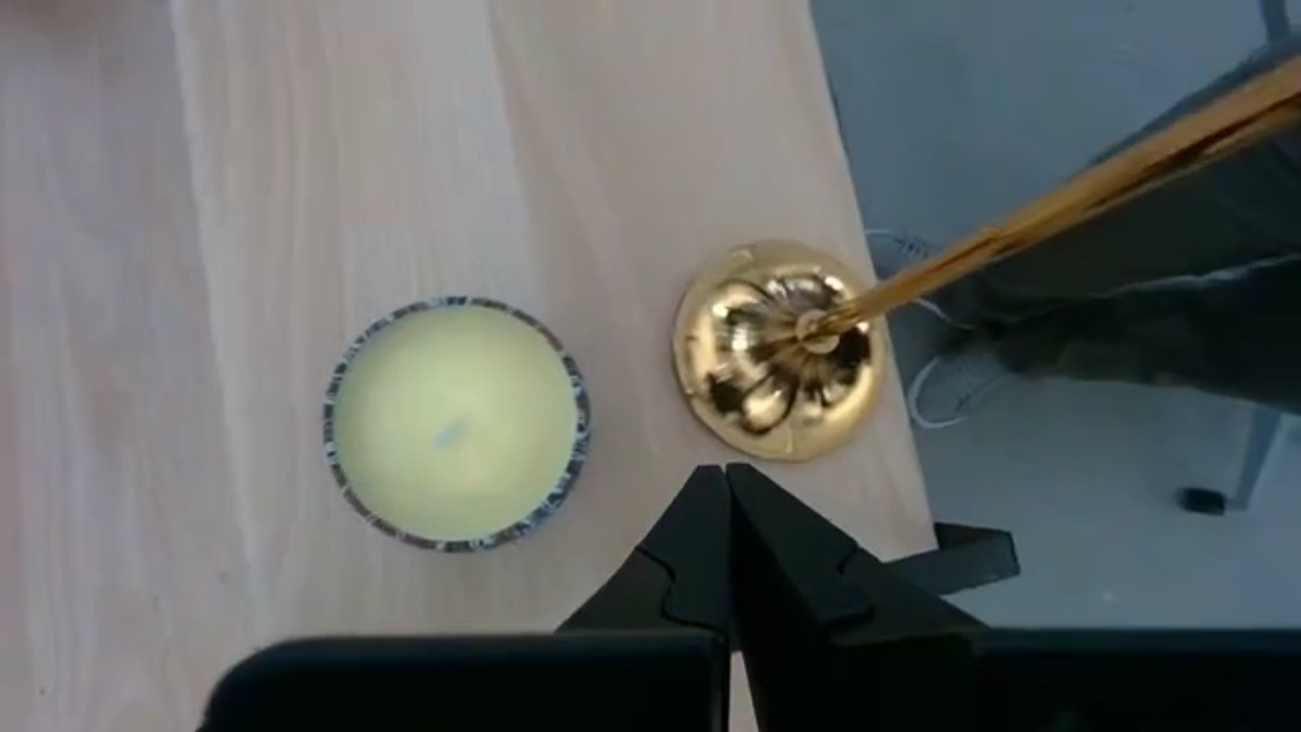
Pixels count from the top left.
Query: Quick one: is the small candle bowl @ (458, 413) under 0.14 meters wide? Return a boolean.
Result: true
